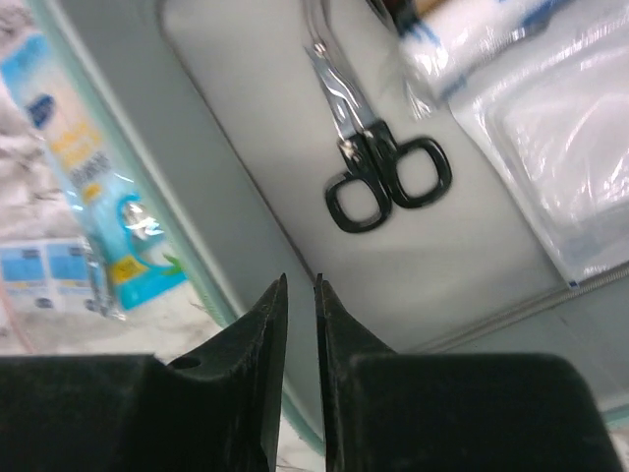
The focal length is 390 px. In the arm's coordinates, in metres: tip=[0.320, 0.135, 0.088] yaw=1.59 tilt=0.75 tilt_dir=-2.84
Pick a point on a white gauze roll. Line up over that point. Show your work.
White gauze roll: at (464, 31)
Spot straight below the gripper: (334, 257)
Offset right in the picture ≈ 0.059 m
Offset up in the picture ≈ 0.098 m
Picture right, in the arm's axes = (cos(yaw), sin(yaw)) = (cos(1.59), sin(1.59)) = (-0.019, 1.000)
Picture up, in the arm's axes = (-sin(yaw), cos(yaw)) = (-1.000, -0.019)
Move = offset right × picture right + offset up × picture up = 0.059 × (-0.019, 1.000) + 0.098 × (-1.000, -0.019) = (-0.099, 0.057) m
Target = tip + move = (0.320, 0.135) + (-0.099, 0.057) = (0.221, 0.192) m
Distance to move = √((-0.099)² + 0.057²) = 0.114 m
Lined up before moving (within 0.02 m)? 0.114 ≥ 0.02, so no
